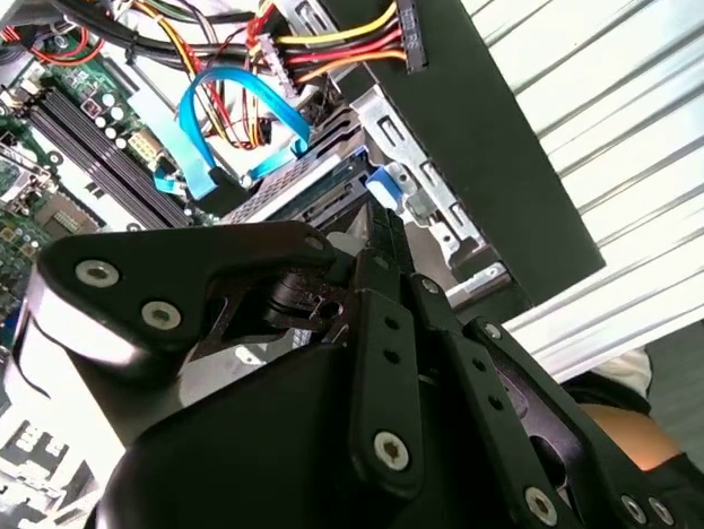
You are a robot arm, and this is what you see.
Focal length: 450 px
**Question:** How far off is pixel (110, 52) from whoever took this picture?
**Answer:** 30.3 cm.

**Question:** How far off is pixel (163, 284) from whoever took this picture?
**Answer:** 7.7 cm.

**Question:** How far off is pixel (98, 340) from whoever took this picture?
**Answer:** 6.6 cm.

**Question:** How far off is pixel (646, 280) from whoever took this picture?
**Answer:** 40.8 cm.

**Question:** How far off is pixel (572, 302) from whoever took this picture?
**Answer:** 42.3 cm.

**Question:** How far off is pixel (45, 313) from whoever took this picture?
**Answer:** 6.7 cm.

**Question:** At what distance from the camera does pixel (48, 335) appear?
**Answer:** 6.9 cm.

